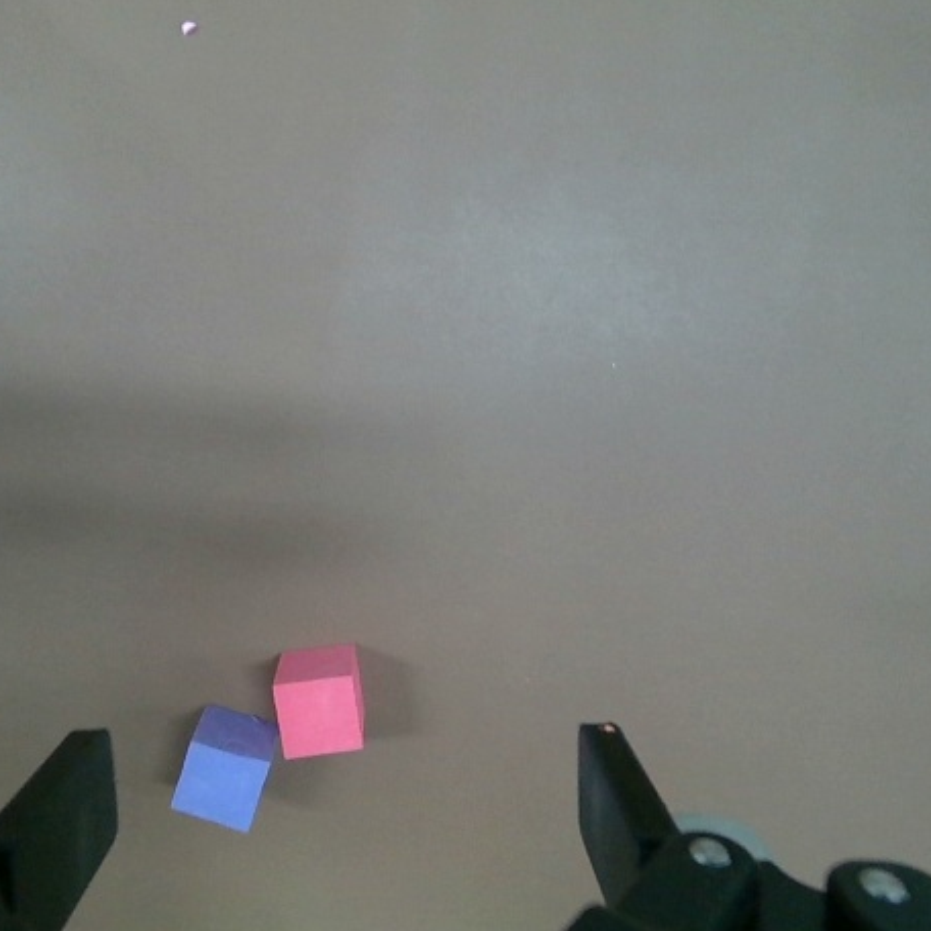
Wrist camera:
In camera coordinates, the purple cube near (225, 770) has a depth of 23.0 inches.
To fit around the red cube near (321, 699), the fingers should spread 2.6 inches.
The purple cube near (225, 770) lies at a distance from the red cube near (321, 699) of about 3.6 inches.
